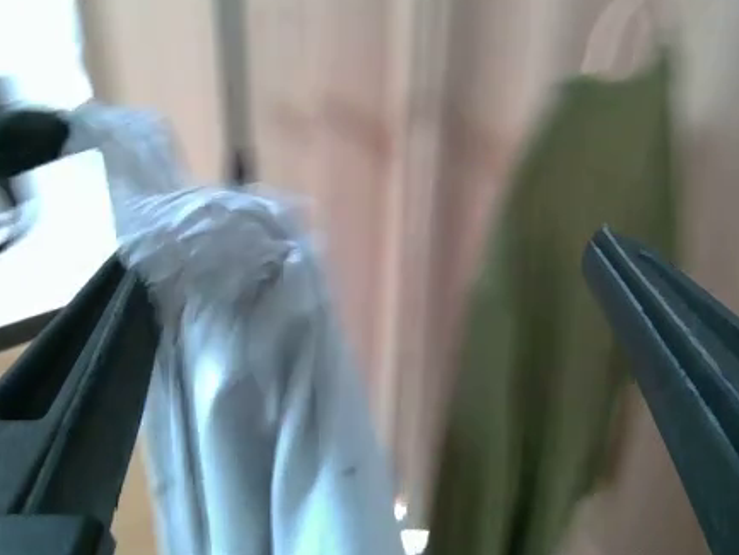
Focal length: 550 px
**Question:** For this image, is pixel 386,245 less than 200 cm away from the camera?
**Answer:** Yes.

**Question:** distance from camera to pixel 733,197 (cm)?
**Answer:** Approximately 59.6 cm.

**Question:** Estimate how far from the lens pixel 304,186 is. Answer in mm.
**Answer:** Roughly 929 mm from the viewpoint.

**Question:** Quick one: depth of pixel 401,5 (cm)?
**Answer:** 70.7 cm or so.

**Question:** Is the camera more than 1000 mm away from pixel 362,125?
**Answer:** No.

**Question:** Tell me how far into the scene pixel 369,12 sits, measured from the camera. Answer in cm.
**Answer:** Estimated at 73.6 cm.

